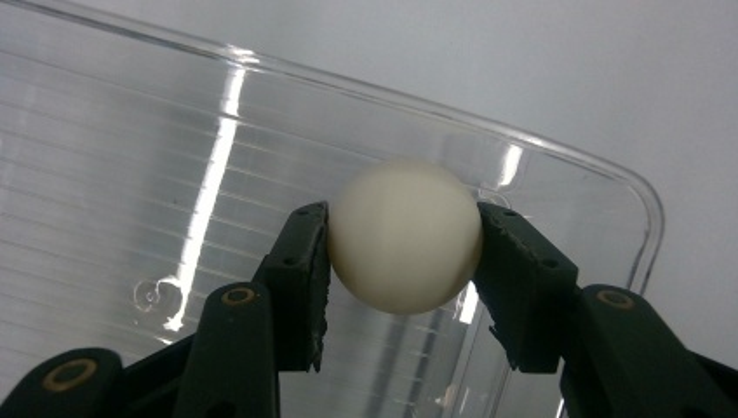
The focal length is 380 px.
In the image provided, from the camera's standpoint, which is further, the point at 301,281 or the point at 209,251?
the point at 209,251

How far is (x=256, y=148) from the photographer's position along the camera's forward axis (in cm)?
15.3

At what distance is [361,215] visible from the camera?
3.06 inches

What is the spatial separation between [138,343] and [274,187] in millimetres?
87

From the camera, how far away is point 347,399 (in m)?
0.159

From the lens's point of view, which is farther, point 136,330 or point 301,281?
point 136,330

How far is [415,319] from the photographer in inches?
6.21

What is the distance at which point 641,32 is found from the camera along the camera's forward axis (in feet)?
0.507

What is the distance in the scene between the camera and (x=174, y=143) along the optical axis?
0.152 m

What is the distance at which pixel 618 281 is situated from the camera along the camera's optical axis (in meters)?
0.161

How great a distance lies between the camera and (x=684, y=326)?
0.162 metres

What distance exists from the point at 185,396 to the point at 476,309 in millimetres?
133

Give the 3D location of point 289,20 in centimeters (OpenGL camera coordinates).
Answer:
(-3.2, 7.6, -15.1)

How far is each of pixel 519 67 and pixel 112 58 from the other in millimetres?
165

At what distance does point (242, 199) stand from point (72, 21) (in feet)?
0.322

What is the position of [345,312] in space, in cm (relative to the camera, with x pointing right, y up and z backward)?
(-1.0, -4.3, -15.7)
